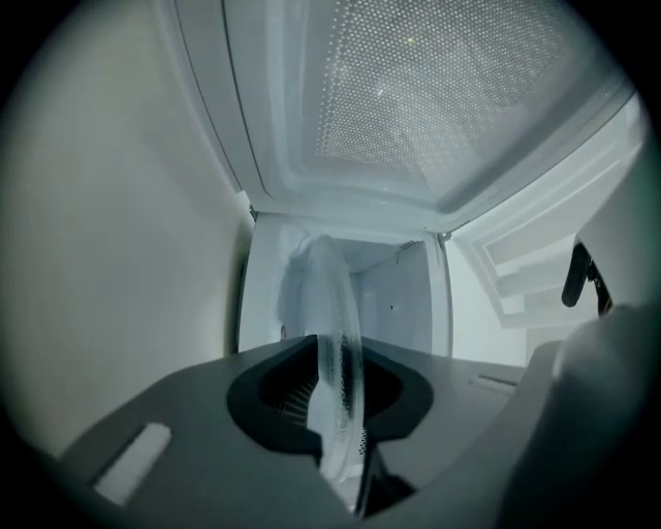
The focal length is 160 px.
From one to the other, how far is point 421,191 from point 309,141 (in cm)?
10.3

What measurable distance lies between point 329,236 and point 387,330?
0.220m

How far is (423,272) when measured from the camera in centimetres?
17.8

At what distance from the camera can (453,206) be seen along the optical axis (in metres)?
0.123

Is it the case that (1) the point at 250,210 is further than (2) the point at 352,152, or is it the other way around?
(1) the point at 250,210

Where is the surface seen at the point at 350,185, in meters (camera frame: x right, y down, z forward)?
(0.017, -0.064, 0.120)

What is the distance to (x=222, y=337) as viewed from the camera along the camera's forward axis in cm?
12.4

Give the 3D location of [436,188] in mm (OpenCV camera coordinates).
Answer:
(94, -66, 115)

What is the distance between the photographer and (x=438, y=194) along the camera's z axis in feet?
0.393

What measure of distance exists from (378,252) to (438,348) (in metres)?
0.167

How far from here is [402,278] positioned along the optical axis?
9.11 inches

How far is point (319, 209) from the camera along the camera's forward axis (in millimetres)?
142

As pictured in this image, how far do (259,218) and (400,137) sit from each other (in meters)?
0.141

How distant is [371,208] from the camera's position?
0.138m

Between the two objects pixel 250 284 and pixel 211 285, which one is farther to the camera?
pixel 250 284

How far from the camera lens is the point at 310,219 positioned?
0.157 m

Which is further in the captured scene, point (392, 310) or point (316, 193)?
point (392, 310)
